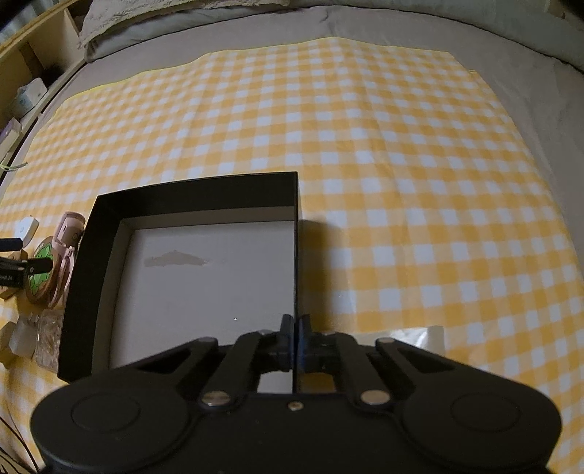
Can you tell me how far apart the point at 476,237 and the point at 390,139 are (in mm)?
140

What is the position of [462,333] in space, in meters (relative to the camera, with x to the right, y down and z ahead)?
(0.132, 0.061, 0.187)

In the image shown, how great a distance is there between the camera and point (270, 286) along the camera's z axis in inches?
7.78

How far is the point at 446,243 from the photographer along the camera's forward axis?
21.8cm

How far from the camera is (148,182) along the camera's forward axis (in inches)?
11.22

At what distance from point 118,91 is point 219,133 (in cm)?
36.0

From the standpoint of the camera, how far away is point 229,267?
0.665 feet

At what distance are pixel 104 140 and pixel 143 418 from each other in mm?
474

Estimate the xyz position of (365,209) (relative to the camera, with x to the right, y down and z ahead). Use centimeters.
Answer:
(6.0, -4.4, 23.9)

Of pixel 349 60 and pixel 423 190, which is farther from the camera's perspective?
pixel 349 60

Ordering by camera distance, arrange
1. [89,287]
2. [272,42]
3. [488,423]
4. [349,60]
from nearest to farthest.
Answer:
[488,423]
[89,287]
[349,60]
[272,42]

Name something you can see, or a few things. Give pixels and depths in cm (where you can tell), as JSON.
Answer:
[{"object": "black open box", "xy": [190, 193], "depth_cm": 19.3}, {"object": "white plug", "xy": [16, 337]}, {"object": "pink clip", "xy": [68, 237], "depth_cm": 21.9}, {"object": "clear packet", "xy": [420, 335]}, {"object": "coaster", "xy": [40, 284]}]

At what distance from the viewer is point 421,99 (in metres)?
0.300

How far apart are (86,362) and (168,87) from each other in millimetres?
451

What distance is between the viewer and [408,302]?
20.3 centimetres

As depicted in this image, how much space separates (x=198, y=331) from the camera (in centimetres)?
18.5

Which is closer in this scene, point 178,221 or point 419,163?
point 178,221

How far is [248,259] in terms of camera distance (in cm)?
20.4
